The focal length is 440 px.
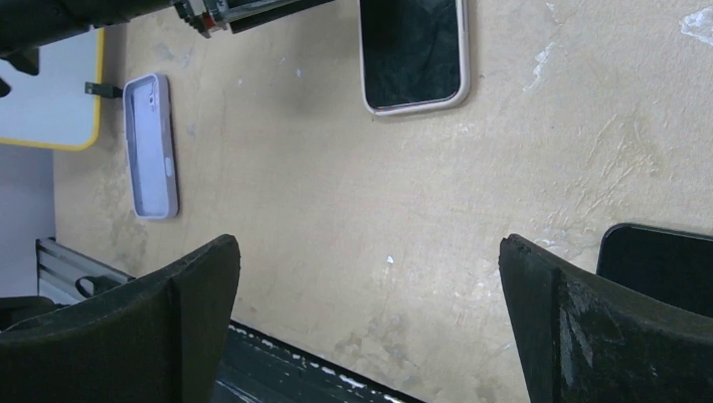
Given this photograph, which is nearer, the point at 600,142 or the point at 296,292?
the point at 600,142

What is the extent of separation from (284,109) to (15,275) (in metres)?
0.585

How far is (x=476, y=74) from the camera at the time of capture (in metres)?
0.264

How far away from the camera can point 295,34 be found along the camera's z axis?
1.143ft

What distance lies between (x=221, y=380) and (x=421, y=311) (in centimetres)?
24.6

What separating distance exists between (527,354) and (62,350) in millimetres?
109

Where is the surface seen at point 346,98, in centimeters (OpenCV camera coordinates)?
(-0.7, -7.6, 32.4)

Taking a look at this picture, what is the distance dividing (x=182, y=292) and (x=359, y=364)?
10.23 inches

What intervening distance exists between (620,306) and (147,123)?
1.625 feet

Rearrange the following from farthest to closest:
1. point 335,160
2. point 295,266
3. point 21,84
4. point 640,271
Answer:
point 21,84 → point 295,266 → point 335,160 → point 640,271

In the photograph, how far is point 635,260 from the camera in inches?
8.54

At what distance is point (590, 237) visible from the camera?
0.769 feet

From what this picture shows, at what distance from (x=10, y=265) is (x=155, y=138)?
15.62 inches

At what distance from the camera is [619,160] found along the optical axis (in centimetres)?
22.3

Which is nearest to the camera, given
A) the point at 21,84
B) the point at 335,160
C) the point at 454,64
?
the point at 454,64

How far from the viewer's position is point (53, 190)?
2.279 feet

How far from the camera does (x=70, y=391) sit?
68mm

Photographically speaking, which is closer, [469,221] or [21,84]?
[469,221]

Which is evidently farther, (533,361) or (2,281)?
(2,281)

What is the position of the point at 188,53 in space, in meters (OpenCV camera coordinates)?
(-0.164, -0.145, 0.433)

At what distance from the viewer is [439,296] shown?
0.961ft

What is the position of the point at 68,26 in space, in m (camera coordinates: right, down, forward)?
(-0.161, -0.098, 0.248)

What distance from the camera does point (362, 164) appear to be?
32.1 centimetres
